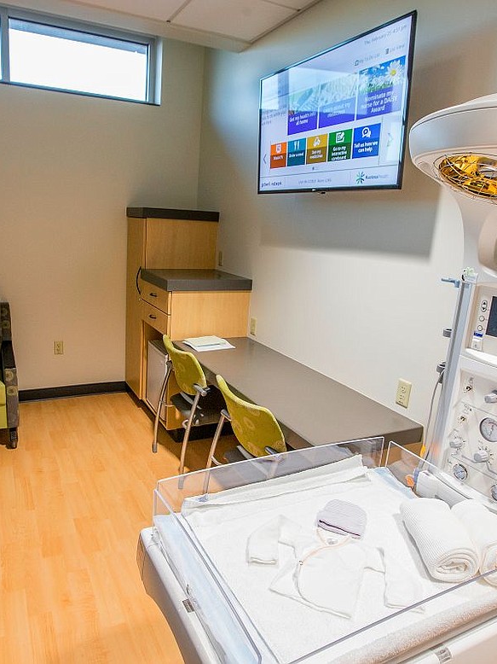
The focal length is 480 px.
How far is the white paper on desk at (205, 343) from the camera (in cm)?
289.5
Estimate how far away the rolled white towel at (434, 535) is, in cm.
89.1
